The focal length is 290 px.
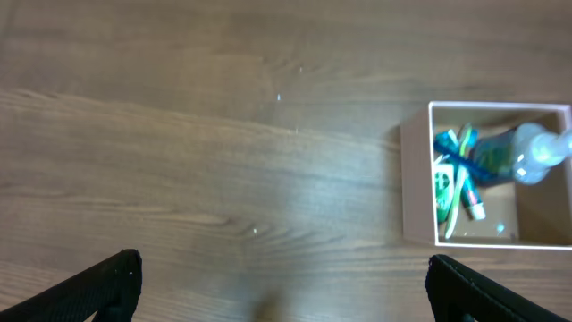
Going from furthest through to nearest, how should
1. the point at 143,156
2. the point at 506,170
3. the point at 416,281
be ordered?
the point at 143,156
the point at 416,281
the point at 506,170

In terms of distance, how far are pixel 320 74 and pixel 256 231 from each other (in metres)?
0.28

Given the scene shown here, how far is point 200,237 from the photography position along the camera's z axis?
1.507ft

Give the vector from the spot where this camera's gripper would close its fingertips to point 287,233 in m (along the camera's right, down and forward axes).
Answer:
(0.000, 0.080, 0.364)

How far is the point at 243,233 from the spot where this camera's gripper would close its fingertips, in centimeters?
37.9

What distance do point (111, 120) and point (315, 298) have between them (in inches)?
17.55

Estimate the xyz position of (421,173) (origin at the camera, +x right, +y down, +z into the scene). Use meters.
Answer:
(0.184, 0.015, 0.399)

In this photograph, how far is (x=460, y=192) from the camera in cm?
45.5

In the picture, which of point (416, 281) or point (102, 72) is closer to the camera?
point (416, 281)

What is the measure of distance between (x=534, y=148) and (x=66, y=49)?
2.423ft

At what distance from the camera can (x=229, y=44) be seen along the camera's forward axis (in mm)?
511

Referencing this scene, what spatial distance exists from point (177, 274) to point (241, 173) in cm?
18.6

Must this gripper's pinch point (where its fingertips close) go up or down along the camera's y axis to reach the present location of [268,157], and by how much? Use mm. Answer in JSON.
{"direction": "up", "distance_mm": 41}

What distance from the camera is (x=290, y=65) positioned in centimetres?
50.4

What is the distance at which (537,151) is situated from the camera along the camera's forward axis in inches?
13.80

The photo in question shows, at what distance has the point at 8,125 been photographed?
491mm

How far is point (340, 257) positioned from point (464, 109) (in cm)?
27.9

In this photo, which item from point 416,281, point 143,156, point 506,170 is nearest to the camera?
point 506,170

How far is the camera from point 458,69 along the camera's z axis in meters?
0.50

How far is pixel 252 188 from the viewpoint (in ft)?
1.54

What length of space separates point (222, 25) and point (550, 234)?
0.60 metres

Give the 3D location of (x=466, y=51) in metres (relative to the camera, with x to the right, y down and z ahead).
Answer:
(0.315, -0.194, 0.505)

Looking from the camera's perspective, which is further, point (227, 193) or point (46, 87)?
point (46, 87)

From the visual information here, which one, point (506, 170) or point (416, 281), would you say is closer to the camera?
point (506, 170)

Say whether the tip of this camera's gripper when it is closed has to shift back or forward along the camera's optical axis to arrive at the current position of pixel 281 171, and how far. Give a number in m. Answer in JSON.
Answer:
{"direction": "forward", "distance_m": 0.380}

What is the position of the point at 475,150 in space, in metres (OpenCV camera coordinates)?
(0.295, -0.018, 0.454)

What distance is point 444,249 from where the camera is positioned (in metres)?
0.45
